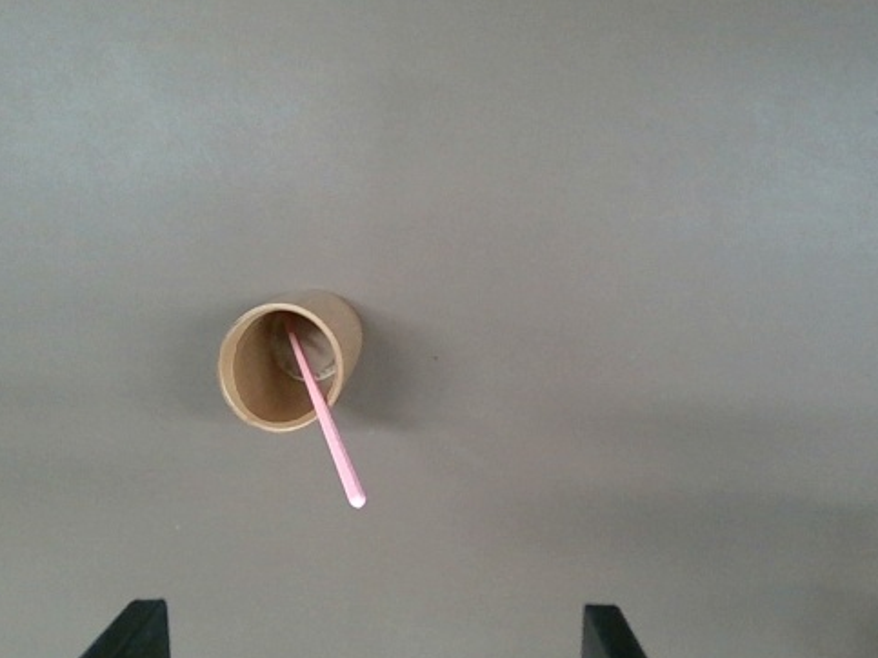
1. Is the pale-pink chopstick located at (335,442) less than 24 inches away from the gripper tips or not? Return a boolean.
True
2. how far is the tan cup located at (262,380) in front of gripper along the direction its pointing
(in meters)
~0.334 meters.
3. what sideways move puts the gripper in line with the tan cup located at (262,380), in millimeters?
103 millimeters left.
